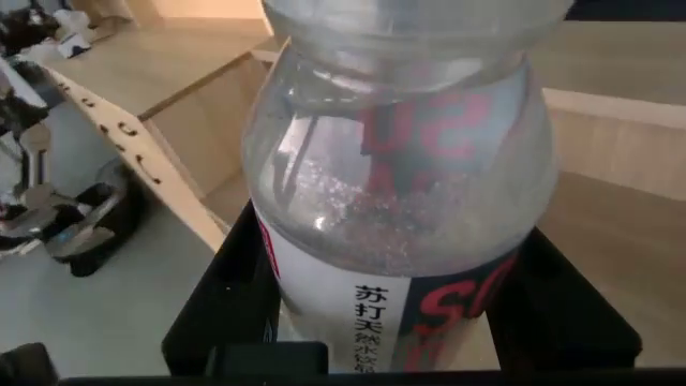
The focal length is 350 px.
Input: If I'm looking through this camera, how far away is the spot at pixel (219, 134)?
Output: ~90 cm
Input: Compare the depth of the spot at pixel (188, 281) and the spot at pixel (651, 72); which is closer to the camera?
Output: the spot at pixel (651, 72)
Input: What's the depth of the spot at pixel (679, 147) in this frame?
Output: ~46 cm
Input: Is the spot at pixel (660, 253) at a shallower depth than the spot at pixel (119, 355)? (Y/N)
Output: Y
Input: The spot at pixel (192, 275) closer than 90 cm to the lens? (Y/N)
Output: N
